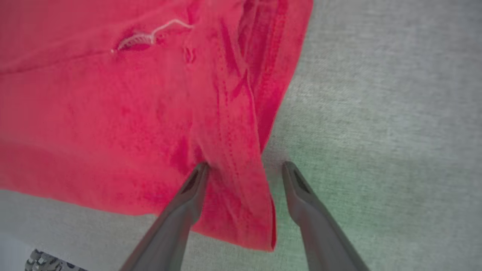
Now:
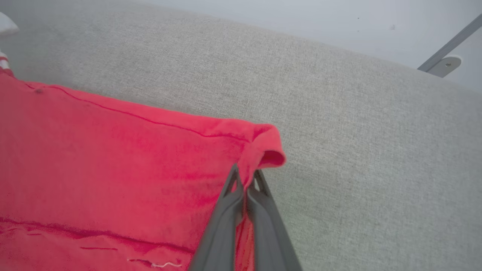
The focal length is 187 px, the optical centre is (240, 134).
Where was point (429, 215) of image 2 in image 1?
out of view
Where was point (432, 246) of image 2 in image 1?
out of view
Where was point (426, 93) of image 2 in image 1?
out of view
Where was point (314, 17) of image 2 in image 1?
out of view
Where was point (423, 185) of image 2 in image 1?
out of view
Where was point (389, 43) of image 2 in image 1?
out of view
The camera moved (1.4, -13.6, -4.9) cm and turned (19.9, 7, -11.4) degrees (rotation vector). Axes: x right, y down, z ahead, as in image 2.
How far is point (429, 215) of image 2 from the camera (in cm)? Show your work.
In image 1: out of view, so can't triangulate
Depth by eye ≈ 17.9 cm
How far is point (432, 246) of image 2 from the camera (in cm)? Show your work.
In image 1: out of view, so can't triangulate
Depth by eye ≈ 16.9 cm
